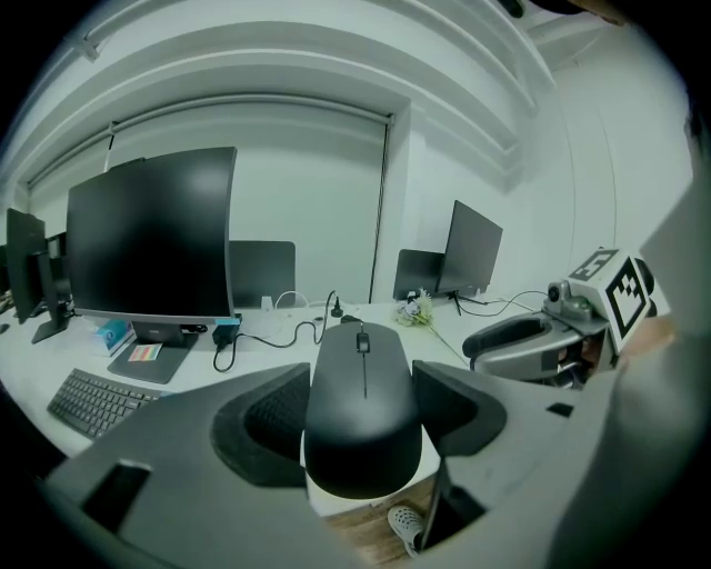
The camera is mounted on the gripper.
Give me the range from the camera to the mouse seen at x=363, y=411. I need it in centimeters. Around 6.6 centimeters.
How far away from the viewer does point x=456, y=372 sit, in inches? Around 2.6 inches.
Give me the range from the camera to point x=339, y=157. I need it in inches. Around 28.9 inches.
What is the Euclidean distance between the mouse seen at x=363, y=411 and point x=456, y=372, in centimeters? Around 4.6 centimeters.
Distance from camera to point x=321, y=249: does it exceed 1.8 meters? No.
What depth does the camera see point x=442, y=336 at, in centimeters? Around 51.0 centimeters.
